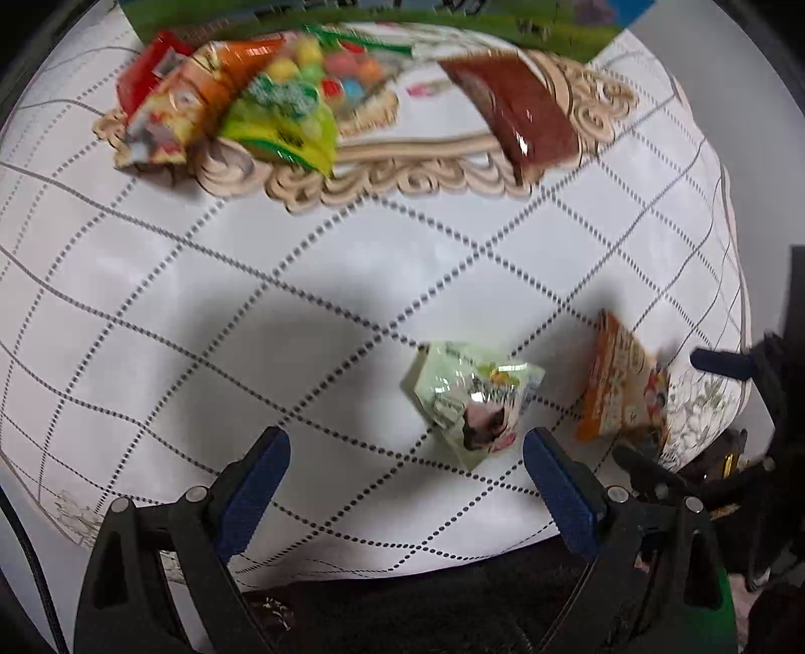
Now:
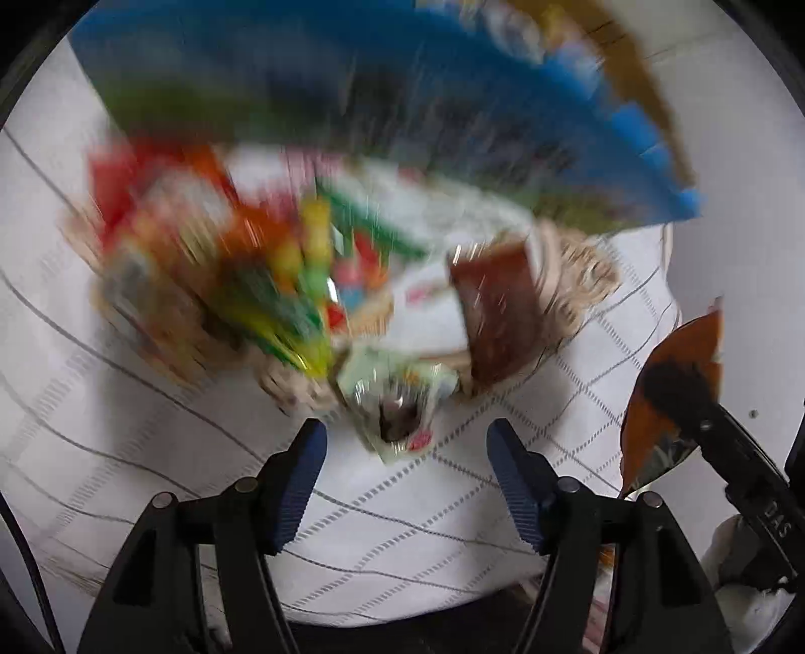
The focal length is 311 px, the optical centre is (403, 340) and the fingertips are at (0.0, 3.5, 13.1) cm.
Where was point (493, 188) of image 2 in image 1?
[466, 20]
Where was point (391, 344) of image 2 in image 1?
[405, 132]
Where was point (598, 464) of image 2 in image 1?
[700, 313]
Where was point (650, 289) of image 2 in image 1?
[675, 113]
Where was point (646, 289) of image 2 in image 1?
[669, 111]
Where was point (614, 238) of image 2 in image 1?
[613, 66]
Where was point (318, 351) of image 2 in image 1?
[321, 125]
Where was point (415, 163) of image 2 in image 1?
[387, 12]
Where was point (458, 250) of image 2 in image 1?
[450, 57]
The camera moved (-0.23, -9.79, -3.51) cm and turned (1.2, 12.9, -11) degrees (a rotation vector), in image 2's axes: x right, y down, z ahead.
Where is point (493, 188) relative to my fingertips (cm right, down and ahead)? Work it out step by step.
Same point in image 1: (466, 20)
Lens distortion: too large to triangulate
Depth by eye ≈ 15.6 cm
Right of the camera ≈ 5.1 cm
Down from the camera ≈ -8.6 cm
Offset = (right, down, depth) − fingertips = (5.1, -8.6, 15.6) − (0.0, 3.5, 13.1) = (5.1, -12.1, 2.5) cm
Between the fingers? no
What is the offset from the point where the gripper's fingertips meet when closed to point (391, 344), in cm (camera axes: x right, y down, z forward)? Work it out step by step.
Same point in image 1: (405, 132)
Lens distortion: too large to triangulate
Depth by eye ≈ 15.6 cm
Right of the camera = (x − centre x) × depth / focal length = (391 − 403) × 15.6 / 311 = -0.6 cm
Down from the camera = (y − centre y) × depth / focal length = (344 − 340) × 15.6 / 311 = 0.2 cm
Offset = (right, down, depth) − fingertips = (-0.6, 0.2, 15.6) − (0.0, 3.5, 13.1) = (-0.6, -3.3, 2.5) cm
Between the fingers? no
